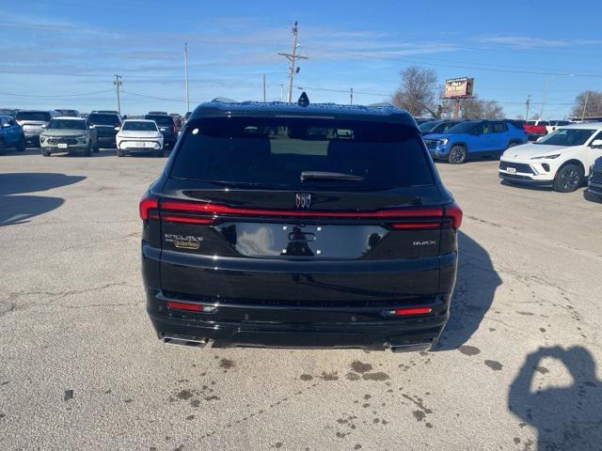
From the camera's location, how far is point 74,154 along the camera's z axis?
1981cm

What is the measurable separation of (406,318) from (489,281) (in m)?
2.79

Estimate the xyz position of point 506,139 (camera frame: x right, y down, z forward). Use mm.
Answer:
(9461, -3962, 20031)

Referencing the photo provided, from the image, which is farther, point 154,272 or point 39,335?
point 39,335

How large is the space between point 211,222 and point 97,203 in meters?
7.37

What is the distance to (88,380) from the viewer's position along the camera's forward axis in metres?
3.02

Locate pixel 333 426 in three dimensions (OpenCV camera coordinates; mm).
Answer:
(198, 1225, 2654)

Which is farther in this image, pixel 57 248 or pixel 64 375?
pixel 57 248

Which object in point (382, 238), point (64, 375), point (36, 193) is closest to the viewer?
point (382, 238)

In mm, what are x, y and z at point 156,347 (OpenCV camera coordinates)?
(-1146, 967, 3455)

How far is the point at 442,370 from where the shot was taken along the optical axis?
10.6 feet

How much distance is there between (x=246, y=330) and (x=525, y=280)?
387cm

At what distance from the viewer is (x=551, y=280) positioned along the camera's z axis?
5.15 m

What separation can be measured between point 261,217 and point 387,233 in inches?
29.1

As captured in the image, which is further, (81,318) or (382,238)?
(81,318)

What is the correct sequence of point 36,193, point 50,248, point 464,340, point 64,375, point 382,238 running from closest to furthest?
point 382,238 → point 64,375 → point 464,340 → point 50,248 → point 36,193

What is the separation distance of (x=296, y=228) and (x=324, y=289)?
40 cm

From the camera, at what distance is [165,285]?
263cm

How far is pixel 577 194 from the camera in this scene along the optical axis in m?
12.2

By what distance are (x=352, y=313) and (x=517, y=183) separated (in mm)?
13384

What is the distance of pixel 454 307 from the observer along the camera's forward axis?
167 inches

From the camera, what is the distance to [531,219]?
341 inches

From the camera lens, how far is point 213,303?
260 centimetres
